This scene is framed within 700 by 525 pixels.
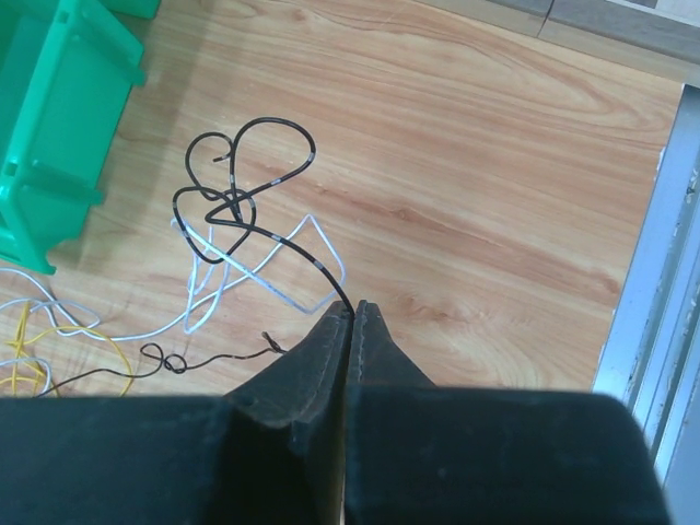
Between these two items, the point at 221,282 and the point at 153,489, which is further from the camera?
the point at 221,282

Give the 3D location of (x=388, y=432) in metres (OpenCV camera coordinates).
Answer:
(0.003, 0.012, 0.033)

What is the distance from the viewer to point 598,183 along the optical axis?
29.6cm

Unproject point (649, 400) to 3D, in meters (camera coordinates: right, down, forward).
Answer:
(0.200, 0.093, 0.304)

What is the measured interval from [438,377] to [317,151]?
170 mm

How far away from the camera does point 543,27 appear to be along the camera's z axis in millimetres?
295

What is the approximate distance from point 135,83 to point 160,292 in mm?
148

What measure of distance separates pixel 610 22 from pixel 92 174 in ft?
1.147

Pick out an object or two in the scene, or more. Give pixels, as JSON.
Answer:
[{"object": "white cable", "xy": [198, 287]}, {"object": "black cable", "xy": [232, 206]}]

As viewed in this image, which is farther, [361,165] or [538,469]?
[361,165]

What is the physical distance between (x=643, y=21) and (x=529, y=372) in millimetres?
227

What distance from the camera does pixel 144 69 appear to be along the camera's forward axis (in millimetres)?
339

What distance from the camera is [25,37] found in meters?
0.348

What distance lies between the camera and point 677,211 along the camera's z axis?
301mm

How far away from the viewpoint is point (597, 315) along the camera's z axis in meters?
0.290

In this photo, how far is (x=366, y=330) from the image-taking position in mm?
116

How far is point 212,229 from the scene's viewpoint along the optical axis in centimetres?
32.4

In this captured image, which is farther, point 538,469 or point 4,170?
point 4,170
